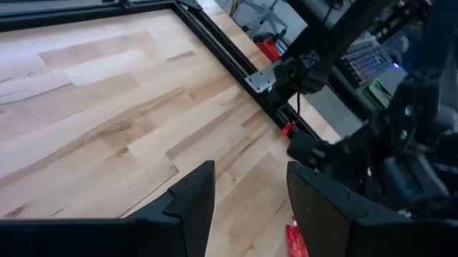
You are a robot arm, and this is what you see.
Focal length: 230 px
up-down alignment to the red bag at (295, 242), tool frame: 29.0cm down.
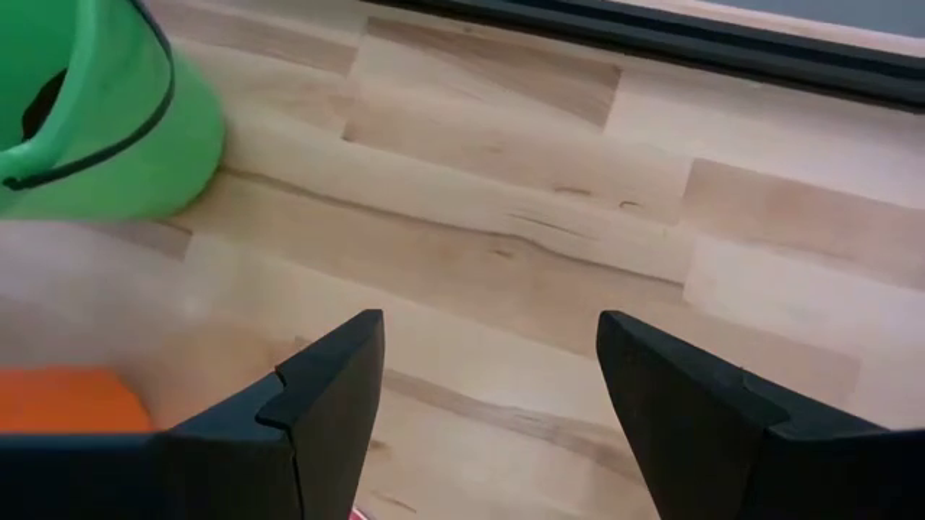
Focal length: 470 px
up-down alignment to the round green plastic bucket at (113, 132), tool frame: 3.5cm up.
